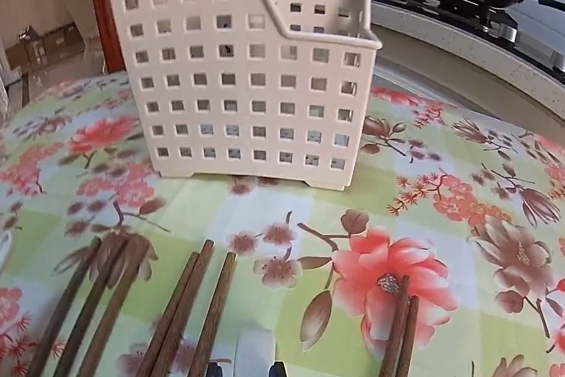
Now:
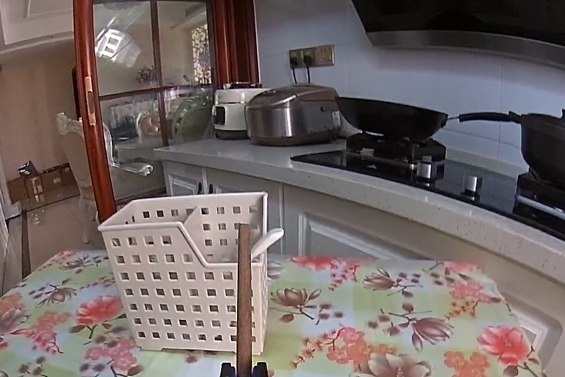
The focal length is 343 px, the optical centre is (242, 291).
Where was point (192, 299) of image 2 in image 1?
[253, 91]
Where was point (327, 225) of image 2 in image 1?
[388, 68]
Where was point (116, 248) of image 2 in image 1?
[130, 12]
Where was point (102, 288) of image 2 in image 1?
[106, 110]
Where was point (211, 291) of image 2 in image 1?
[287, 79]
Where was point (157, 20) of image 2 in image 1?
out of view
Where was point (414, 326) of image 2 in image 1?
[522, 195]
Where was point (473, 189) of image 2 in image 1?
[563, 69]
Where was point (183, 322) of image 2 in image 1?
[233, 130]
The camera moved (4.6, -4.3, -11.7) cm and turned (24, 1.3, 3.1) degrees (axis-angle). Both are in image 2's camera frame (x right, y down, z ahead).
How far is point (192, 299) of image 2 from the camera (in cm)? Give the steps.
Match in image 1: (253, 91)
Lens distortion: too large to triangulate
Depth by eye ≈ 32.3 cm
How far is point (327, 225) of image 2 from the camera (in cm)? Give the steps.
Match in image 1: (388, 68)
Lens distortion: too large to triangulate
Depth by eye ≈ 74.6 cm
